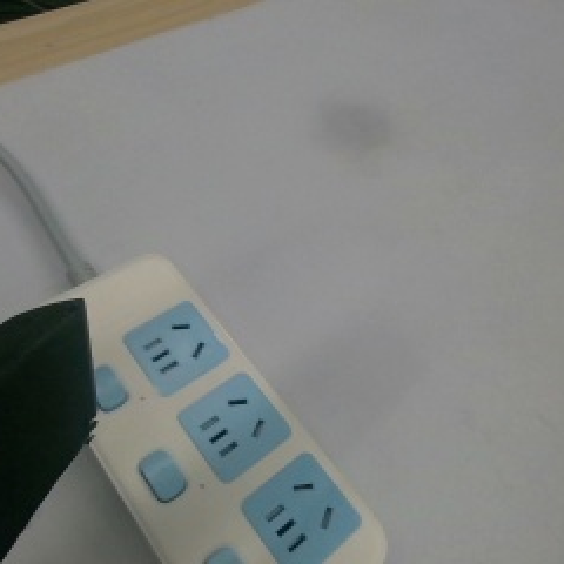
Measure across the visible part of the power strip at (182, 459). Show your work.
Physical size ≈ 6.9 cm
Edges: (127, 505), (271, 388)
Apparent size = √((271 - 127)² + (505 - 388)²) = 186 px
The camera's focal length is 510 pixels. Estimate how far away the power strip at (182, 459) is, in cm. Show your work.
Distance = focal length · physical size / apparent size = 510 · 6.9 / 186 = 18.9 cm
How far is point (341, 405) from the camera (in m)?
0.247
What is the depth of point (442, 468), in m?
0.237
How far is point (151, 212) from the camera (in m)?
0.292
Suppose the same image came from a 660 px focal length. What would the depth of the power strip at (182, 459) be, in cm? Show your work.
Distance = focal length · physical size / apparent size = 660 · 6.9 / 186 = 24.5 cm
